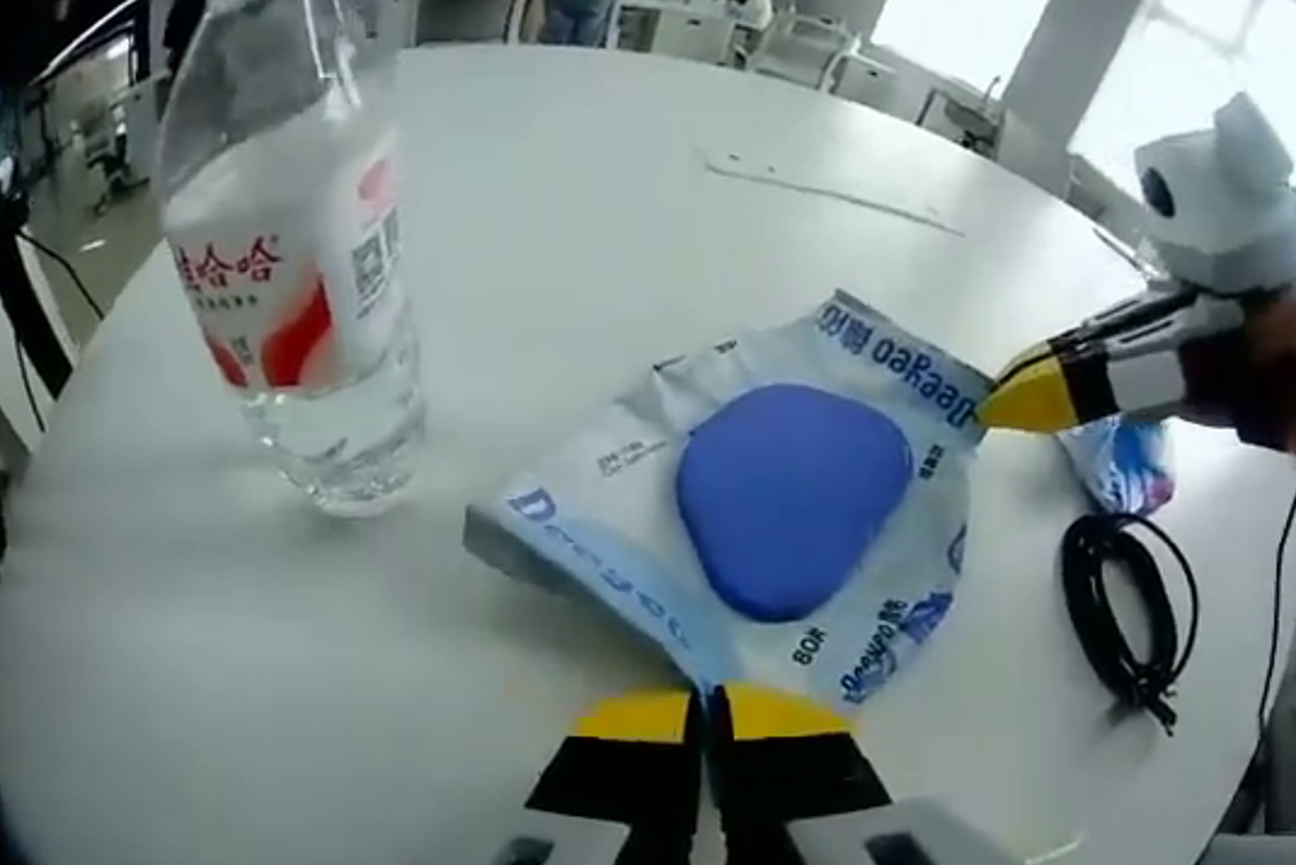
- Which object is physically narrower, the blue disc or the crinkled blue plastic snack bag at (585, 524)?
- the blue disc
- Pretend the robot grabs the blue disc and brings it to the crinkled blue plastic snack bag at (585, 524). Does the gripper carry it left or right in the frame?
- left
